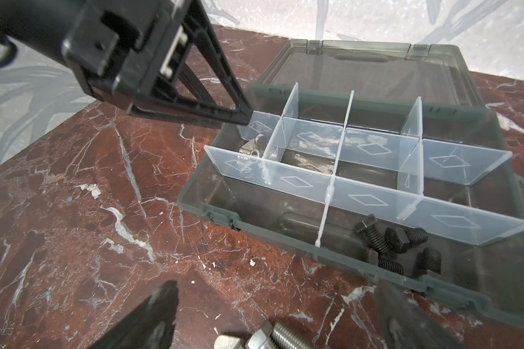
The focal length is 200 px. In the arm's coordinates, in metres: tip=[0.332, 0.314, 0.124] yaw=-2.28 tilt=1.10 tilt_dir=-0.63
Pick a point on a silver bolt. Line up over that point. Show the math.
Silver bolt: at (288, 338)
Spot straight below the gripper: (289, 309)
Error right in the image ≈ -0.001 m
Error up in the image ≈ -0.021 m
Image right, in the arm's axes = (cos(yaw), sin(yaw)) = (cos(-2.28), sin(-2.28)) = (-0.651, -0.759)
Image up, in the arm's axes = (-sin(yaw), cos(yaw)) = (0.759, -0.651)
Move = error right * image right + error up * image up = -0.001 * (-0.651, -0.759) + (-0.021) * (0.759, -0.651) = (-0.015, 0.014) m
Goal = tip + move = (0.332, 0.314) + (-0.015, 0.014) = (0.317, 0.328) m
Distance to move = sqrt((-0.015)^2 + 0.014^2) = 0.021 m
Lined up before the move (within 0.02 m)? 0.021 >= 0.02, so no
